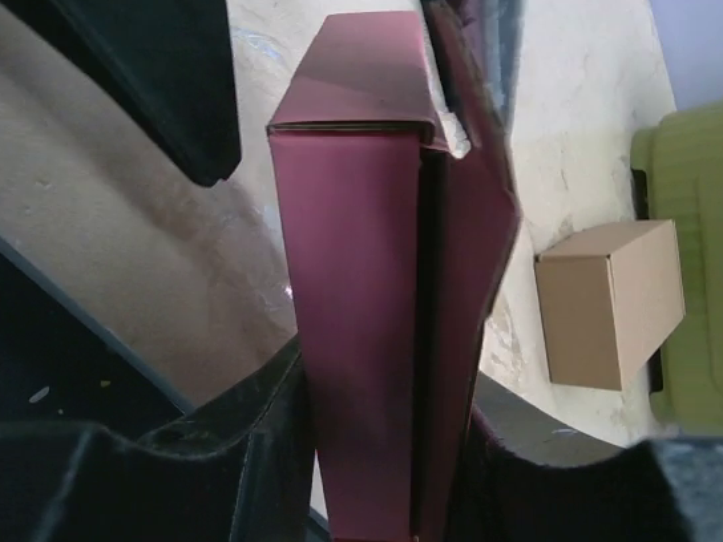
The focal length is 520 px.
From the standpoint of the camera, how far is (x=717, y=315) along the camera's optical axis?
1.584 feet

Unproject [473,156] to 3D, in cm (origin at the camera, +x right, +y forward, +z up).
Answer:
(1.5, 6.7, 1.5)

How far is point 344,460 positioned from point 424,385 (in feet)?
0.086

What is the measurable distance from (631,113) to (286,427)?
586 millimetres

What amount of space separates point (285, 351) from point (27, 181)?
9.2cm

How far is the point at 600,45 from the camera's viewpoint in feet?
1.611

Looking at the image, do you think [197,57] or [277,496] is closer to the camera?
[277,496]

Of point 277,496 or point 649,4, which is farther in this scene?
point 649,4

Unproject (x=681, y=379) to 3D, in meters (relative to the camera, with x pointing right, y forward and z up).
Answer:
(0.323, 0.513, -0.110)

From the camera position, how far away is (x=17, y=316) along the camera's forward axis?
0.150 meters

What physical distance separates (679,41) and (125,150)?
71.9 centimetres

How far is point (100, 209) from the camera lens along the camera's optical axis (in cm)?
16.3

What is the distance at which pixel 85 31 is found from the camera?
0.310 ft

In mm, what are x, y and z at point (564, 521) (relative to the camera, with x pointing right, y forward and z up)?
(18, 44, -22)

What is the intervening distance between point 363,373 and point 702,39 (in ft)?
2.439

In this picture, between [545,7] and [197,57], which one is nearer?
[197,57]

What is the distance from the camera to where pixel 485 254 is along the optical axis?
0.066 meters

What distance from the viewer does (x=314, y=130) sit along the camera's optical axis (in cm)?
7.6

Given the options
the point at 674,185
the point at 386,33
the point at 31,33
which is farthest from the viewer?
the point at 674,185

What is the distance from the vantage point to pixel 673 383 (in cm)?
51.9

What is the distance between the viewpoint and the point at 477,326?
70mm

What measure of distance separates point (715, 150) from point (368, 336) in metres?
0.514

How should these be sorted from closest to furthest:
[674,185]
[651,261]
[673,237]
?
[651,261], [673,237], [674,185]
